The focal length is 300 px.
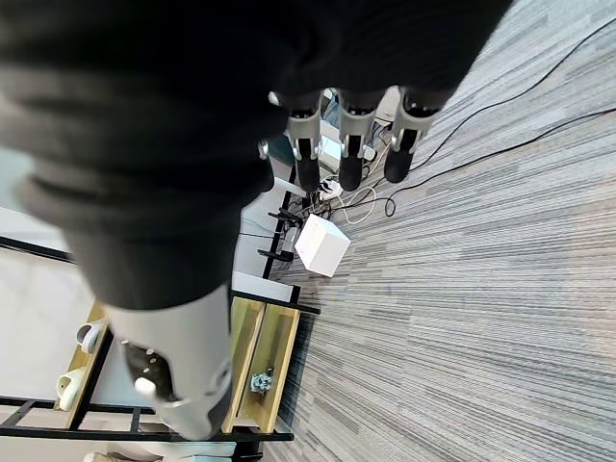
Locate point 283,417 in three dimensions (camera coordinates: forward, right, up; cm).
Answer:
(140.1, -4.0, -79.3)

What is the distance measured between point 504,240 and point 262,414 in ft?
3.815

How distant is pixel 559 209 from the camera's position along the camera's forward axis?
2.106 ft

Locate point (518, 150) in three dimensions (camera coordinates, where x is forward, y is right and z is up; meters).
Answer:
(0.768, 0.574, 0.240)

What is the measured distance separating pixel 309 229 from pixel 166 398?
1.413m

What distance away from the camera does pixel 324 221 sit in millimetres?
1508

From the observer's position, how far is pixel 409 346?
0.890 meters

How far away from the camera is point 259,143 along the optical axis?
0.061 m

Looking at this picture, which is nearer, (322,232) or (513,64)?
(513,64)

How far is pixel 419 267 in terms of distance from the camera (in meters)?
0.947

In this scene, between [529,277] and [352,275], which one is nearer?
[529,277]

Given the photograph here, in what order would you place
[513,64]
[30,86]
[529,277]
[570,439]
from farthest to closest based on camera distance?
[513,64], [529,277], [570,439], [30,86]

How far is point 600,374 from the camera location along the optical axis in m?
0.503

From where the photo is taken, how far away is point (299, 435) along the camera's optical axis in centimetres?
123.8

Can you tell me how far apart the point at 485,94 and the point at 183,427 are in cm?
115.7

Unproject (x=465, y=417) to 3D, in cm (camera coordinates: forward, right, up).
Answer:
(68.6, 39.3, -39.0)

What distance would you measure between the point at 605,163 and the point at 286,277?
1530mm

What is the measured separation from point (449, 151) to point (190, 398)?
43.49 inches

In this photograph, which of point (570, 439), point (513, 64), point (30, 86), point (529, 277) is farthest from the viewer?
point (513, 64)

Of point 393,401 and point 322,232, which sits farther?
point 322,232

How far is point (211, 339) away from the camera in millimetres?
75

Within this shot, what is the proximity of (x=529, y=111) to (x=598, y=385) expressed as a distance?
0.649 m

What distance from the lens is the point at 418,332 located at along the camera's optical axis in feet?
2.869
